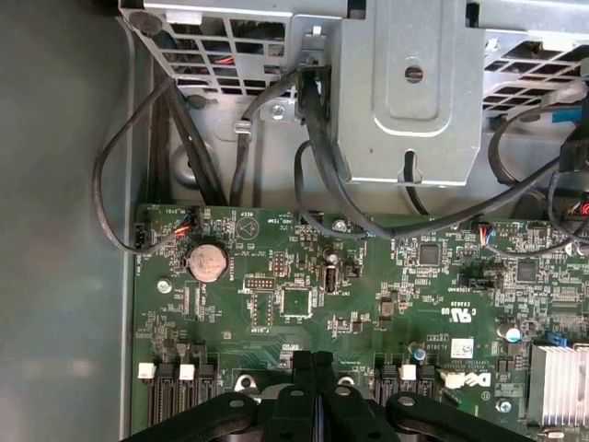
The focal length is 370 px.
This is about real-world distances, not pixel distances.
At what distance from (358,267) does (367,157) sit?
0.09 metres

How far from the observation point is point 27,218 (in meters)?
0.12

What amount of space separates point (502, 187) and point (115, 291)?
8.87 inches

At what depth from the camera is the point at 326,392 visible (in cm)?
11.2

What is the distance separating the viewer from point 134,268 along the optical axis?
198 mm

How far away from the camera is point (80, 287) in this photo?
148mm

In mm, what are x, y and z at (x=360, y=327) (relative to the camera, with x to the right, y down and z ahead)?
(38, 57, 204)

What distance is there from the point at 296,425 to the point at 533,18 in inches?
5.88

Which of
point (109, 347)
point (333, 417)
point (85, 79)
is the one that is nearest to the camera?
point (333, 417)

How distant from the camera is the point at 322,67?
0.448ft

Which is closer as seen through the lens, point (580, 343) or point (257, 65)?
point (257, 65)

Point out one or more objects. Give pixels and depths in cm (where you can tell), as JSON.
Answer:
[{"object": "loose cables", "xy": [325, 158]}, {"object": "green motherboard", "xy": [304, 267], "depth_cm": 20.2}]

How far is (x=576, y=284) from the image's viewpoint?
0.688 ft

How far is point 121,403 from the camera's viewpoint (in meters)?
0.19

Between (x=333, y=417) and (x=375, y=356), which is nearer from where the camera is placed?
(x=333, y=417)

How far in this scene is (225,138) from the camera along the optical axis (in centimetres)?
21.5

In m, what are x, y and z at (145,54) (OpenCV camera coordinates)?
(-0.076, -0.089, 0.189)

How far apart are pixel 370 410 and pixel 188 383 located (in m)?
0.12
